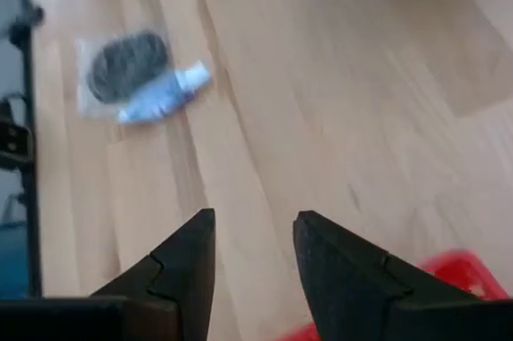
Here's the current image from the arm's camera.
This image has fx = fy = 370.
<question>width of the tube near column 165, row 90, in centimeters? Round it.</question>
<answer>about 3 cm</answer>
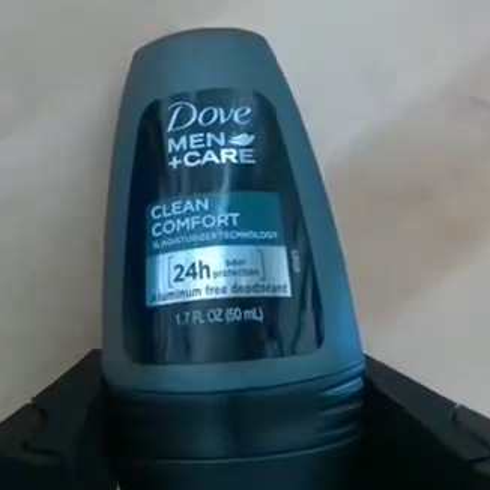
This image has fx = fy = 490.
<question>width of the label near column 229, row 334, in centimeters? Round it.</question>
<answer>about 3 cm</answer>
